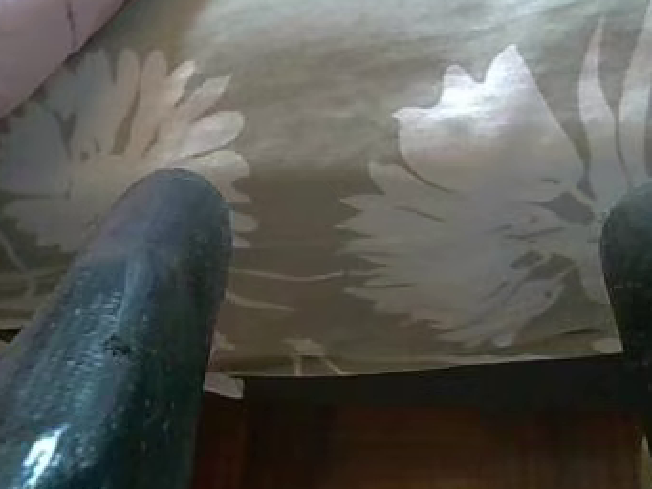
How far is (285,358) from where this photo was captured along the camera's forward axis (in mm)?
385

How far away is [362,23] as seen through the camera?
241 millimetres

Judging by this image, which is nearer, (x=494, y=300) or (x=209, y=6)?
(x=209, y=6)

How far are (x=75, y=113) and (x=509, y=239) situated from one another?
160mm

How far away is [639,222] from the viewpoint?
92 mm

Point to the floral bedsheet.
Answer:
[511,106]

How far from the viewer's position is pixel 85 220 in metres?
0.294

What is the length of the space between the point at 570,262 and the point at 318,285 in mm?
99

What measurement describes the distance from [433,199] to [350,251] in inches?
1.81

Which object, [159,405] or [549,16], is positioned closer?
[159,405]

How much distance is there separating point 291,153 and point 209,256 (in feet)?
0.552

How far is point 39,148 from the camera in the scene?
0.916ft

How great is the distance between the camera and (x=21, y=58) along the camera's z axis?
0.245 m

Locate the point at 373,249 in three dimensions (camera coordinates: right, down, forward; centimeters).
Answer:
(1.7, 0.2, 28.6)

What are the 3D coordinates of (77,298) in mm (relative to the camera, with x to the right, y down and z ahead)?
(-22, 5, 68)

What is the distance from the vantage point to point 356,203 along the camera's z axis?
10.43 inches

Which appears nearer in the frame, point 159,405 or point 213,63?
point 159,405

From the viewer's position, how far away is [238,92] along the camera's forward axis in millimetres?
255
